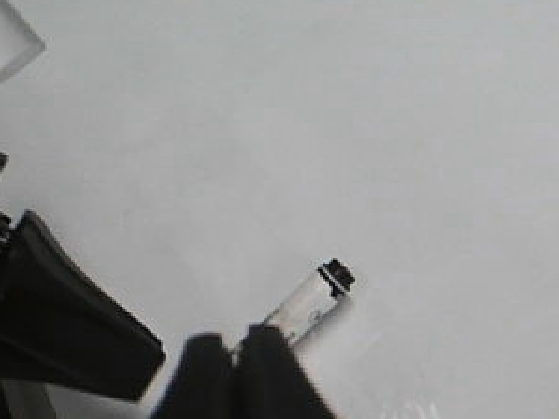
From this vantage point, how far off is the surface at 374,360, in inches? 14.7 in.
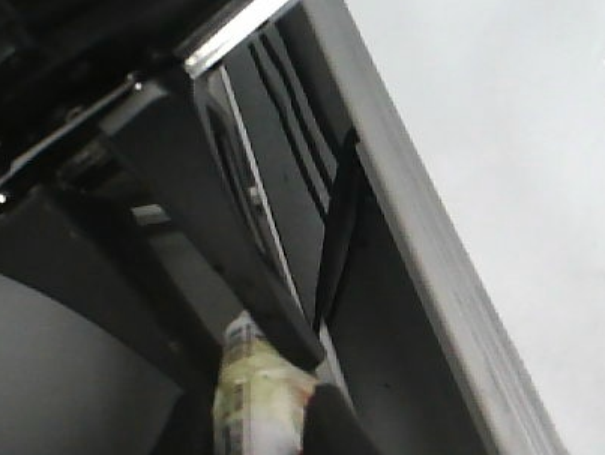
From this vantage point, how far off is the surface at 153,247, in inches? 6.9 in.
